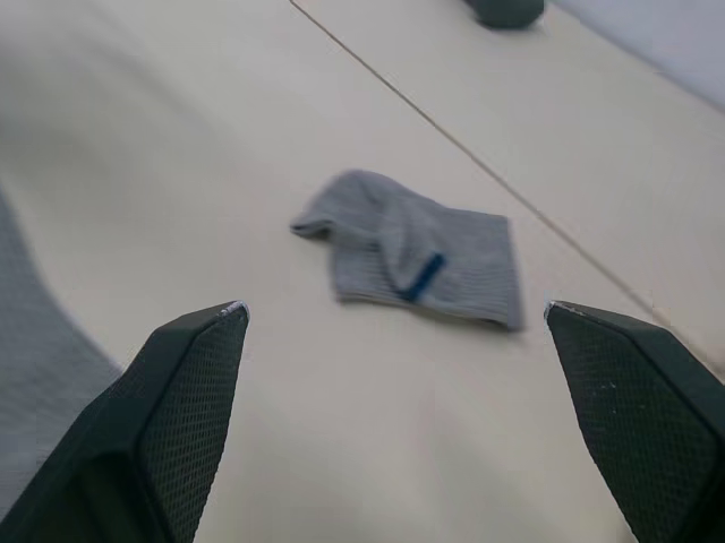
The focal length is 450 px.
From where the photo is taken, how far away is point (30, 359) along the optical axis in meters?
0.16

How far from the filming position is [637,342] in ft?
0.23

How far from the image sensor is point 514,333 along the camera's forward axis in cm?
22.4

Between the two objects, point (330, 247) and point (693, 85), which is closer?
point (330, 247)

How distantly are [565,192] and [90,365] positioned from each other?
12.00 inches

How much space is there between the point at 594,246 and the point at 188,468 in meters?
0.29

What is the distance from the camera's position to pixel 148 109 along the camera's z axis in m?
0.25

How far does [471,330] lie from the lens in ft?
0.72

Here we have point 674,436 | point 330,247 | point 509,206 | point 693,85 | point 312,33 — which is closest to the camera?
point 674,436

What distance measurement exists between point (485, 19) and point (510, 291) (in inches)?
14.35

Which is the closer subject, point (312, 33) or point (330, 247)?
point (330, 247)

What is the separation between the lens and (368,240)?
22.8cm

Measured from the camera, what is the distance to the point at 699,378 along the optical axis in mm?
64

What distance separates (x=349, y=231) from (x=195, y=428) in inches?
6.41

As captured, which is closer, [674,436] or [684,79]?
[674,436]

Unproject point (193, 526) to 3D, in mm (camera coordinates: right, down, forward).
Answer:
(-27, 42, 71)

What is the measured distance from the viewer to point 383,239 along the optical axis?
0.23 m

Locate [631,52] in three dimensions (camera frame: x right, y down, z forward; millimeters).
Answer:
(336, -268, 542)

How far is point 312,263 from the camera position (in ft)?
0.72

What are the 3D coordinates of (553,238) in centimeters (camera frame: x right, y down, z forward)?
(12.2, -1.9, 28.0)

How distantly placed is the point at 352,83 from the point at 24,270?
0.791ft

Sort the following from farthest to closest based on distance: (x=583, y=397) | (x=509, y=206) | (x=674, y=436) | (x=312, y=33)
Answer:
(x=312, y=33) → (x=509, y=206) → (x=583, y=397) → (x=674, y=436)

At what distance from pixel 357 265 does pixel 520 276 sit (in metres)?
0.10
